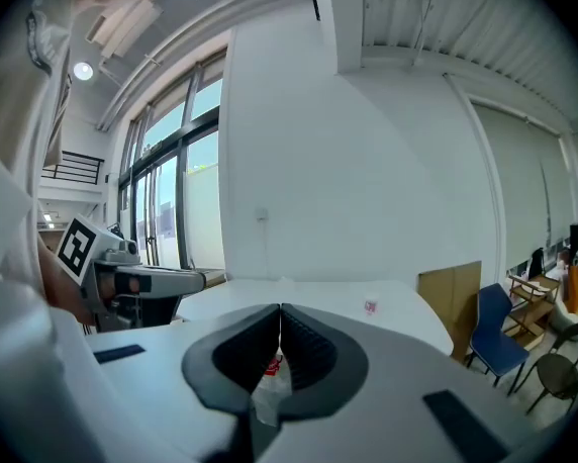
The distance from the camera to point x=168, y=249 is 1.856 m.
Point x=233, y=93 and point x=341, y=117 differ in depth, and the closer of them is point x=341, y=117.
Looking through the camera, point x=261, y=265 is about 1.134 m away.
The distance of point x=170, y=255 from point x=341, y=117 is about 2.563 m.
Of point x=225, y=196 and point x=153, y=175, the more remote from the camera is point x=153, y=175.
